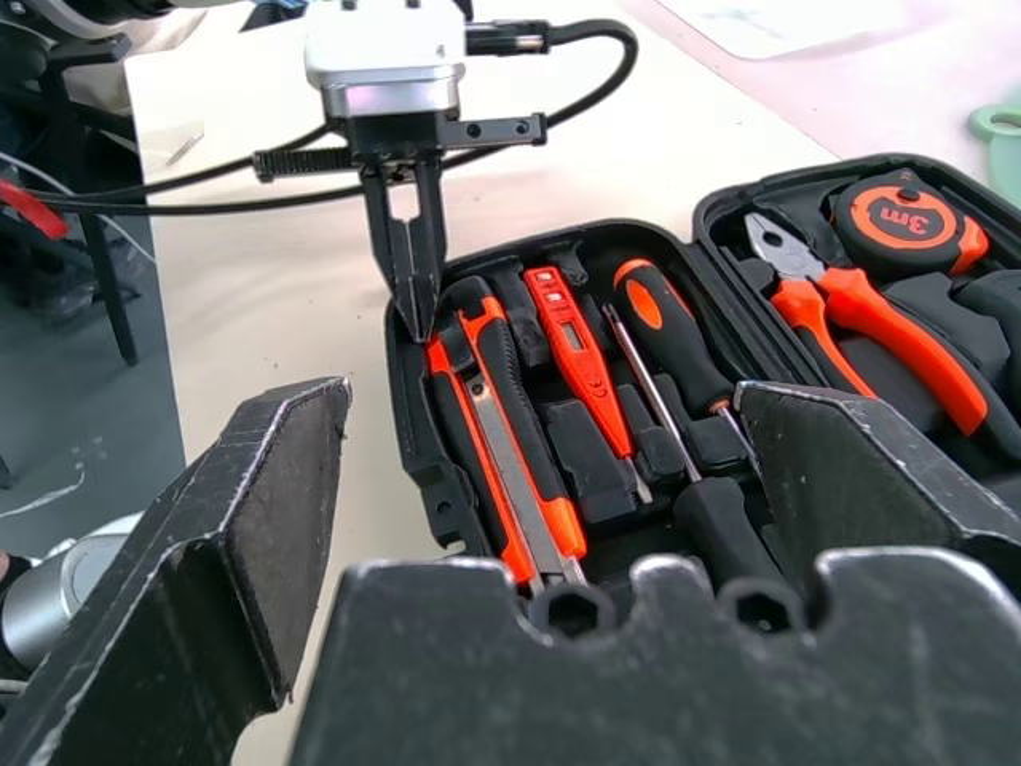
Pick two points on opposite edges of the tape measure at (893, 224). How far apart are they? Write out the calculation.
True span ≈ 6.2 cm
Endpoints: (847, 188), (956, 273)
Apparent span = √((956 − 847)² + (273 − 188)²) = 138 px
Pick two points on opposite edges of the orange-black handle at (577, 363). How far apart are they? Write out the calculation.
True span ≈ 1.8 cm
Endpoints: (562, 371), (601, 352)
Apparent span = √((601 − 562)² + (371 − 352)²) = 43 px
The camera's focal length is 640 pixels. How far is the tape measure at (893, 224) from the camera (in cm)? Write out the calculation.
Depth = focal length × true span ÷ apparent span = 640 × 6.2 ÷ 138 = 28.8 cm
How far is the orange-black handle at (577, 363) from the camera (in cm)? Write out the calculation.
Depth = focal length × true span ÷ apparent span = 640 × 1.8 ÷ 43 = 26.8 cm
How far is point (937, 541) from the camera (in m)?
0.061
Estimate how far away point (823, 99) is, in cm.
41.8
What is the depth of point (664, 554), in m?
0.218
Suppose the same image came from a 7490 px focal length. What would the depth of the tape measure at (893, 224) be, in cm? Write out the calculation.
Depth = focal length × true span ÷ apparent span = 7490 × 6.2 ÷ 138 = 336.5 cm
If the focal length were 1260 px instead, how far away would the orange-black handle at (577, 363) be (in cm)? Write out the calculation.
Depth = focal length × true span ÷ apparent span = 1260 × 1.8 ÷ 43 = 52.7 cm
